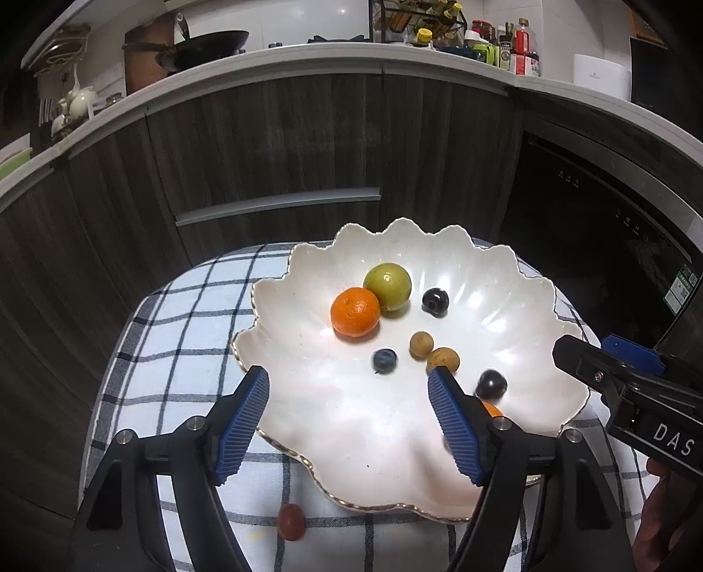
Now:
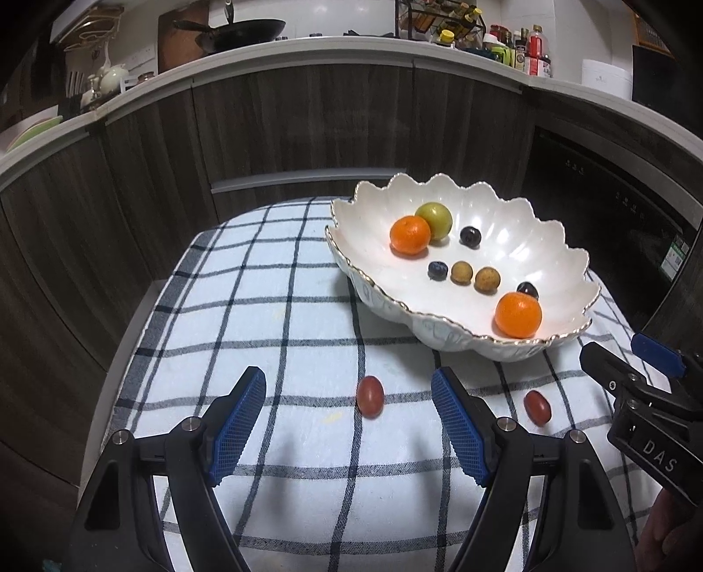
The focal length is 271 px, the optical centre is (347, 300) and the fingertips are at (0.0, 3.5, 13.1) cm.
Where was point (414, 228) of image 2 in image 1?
[356, 308]
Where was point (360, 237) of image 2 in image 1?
[294, 318]
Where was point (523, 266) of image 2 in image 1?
[496, 339]
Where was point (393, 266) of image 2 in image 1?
[333, 356]
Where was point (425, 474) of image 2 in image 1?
out of view
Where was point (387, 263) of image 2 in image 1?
[327, 352]
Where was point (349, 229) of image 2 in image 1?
[279, 311]
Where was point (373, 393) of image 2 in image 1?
[290, 524]
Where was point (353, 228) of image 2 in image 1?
[284, 308]
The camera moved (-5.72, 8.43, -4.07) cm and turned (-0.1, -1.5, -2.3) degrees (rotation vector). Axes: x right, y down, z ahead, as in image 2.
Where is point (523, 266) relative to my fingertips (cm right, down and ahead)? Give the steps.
Same point in image 1: (496, 339)
Lens distortion: too large to triangulate
Depth by eye ≈ 27.5 cm
Right of the camera ≈ 21.1 cm
Down from the camera ≈ -4.0 cm
Offset = (right, down, depth) − fingertips = (21.1, -4.0, 27.5) − (0.0, 3.5, 13.1) = (21.1, -7.5, 14.4) cm
Between the fingers? no
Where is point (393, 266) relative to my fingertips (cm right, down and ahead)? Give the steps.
Same point in image 1: (333, 356)
Lens distortion: small
With the camera's turn undone = (333, 356) rotated by (0.1, 1.5, 2.3) degrees = (338, 355)
Shift in y = 355 − 266 = 89 px
Pixels from centre = 355 − 300 = 55 px
Depth = (focal length × move down − pixels from centre × move ahead) / shift = (271 × 8.43 − 55 × (-4.07)) / 89 = (2284.53 − (-223.85)) / 89 = 2508.38 / 89 = 28.2 cm
Right of the camera = (x − centre x) × depth / focal length = (393 − 347) × 28.2 / 271 = 4.8 cm
Down from the camera = (y − centre y) × depth / focal length = (266 − 300) × 28.2 / 271 = -3.5 cm
Offset = (right, down, depth) − fingertips = (4.8, -3.5, 28.2) − (0.0, 3.5, 13.1) = (4.8, -7.0, 15.1) cm
Between the fingers? no
